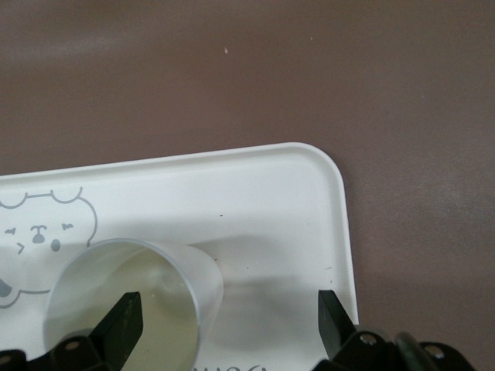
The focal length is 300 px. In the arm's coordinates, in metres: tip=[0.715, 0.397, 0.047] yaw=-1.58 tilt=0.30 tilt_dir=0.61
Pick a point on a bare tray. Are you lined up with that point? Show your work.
Bare tray: pixel (271, 201)
Going straight down, the gripper lands at: (244, 281)
Gap right in the picture ≈ 0.020 m
Gap up in the picture ≈ 0.054 m
Picture right, in the arm's axes = (cos(yaw), sin(yaw)) = (cos(-1.58), sin(-1.58)) = (-0.009, -1.000)
Picture up, in the arm's axes = (-sin(yaw), cos(yaw)) = (1.000, -0.009)
Move = gap right * picture right + gap up * picture up = 0.020 * (-0.009, -1.000) + 0.054 * (1.000, -0.009) = (0.054, -0.020) m
New position = tip + move = (0.715, 0.397) + (0.054, -0.020) = (0.769, 0.377) m
Length of the move = sqrt(0.054^2 + (-0.020)^2) = 0.058 m
Lined up (within 0.02 m)? 0.058 >= 0.02, so no
